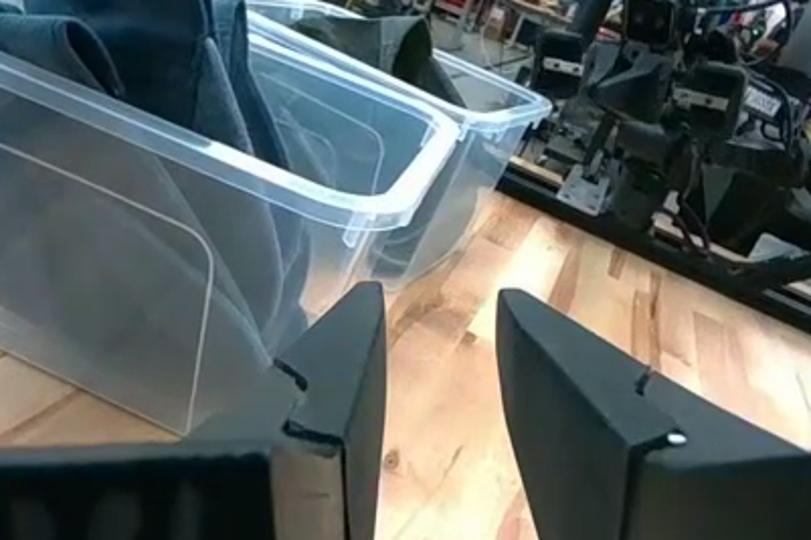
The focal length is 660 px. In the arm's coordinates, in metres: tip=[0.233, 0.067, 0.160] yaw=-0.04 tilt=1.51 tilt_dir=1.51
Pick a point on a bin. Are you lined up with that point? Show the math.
Bin: at (108, 243)
Going straight down, the gripper lands: below the image
Offset right in the image ≈ -0.107 m
Offset up in the image ≈ 0.168 m
Image right, in the arm's axes = (cos(yaw), sin(yaw)) = (cos(-0.04), sin(-0.04)) = (0.999, -0.040)
Image up, in the arm's axes = (-sin(yaw), cos(yaw)) = (0.040, 0.999)
Move = offset right × image right + offset up × image up = -0.107 × (0.999, -0.040) + 0.168 × (0.040, 0.999) = (-0.100, 0.172) m
Goal = tip + move = (0.233, 0.067) + (-0.100, 0.172) = (0.133, 0.239) m
Length of the move = √((-0.100)² + 0.172²) = 0.199 m
Lined up (within 0.02 m)? 0.199 ≥ 0.02, so no
